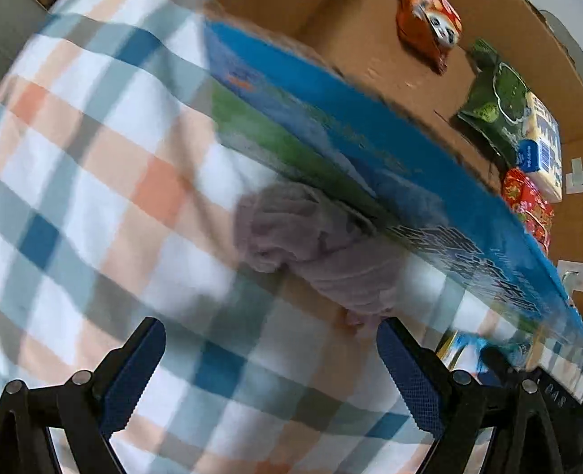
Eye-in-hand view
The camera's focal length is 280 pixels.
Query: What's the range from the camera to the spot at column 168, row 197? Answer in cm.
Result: 13.6
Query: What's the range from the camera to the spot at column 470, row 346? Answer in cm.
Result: 18.4
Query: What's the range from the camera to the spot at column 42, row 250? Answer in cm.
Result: 10.9
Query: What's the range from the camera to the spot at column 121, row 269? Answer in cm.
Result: 12.6
